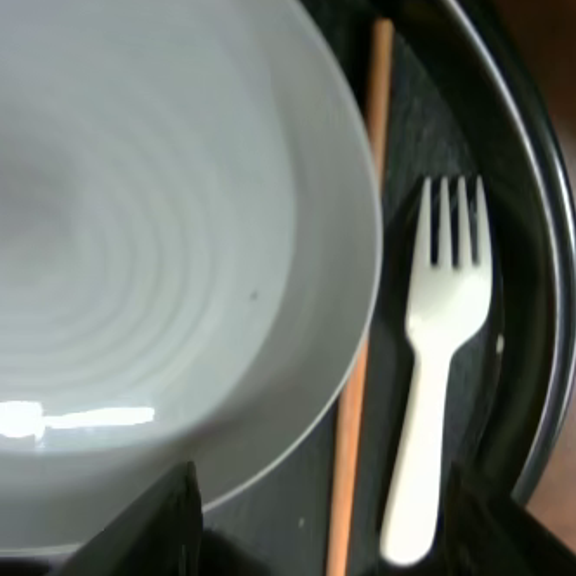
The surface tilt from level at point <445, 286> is 9 deg.
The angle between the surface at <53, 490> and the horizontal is 3 deg.
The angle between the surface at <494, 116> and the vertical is 40 deg.
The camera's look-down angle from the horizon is 61 deg.
